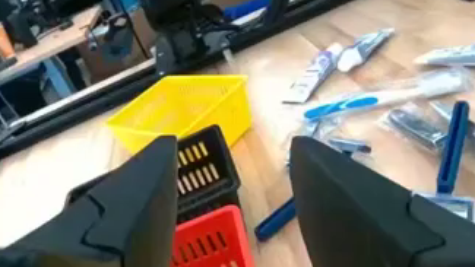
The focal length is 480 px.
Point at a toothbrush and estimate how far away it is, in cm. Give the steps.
Location: (442, 82)
Endpoints: (304, 114), (469, 76)
Apparent span = √((469 − 304)² + (114 − 76)²) = 169 px
True span ≈ 15.0 cm
Depth = focal length × true span / apparent span = 480 × 15.0 / 169 = 42.6 cm
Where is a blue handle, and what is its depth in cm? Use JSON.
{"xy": [269, 226], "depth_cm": 35.2}
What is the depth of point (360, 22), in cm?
65.2
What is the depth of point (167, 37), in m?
0.76
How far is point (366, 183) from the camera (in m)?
0.08
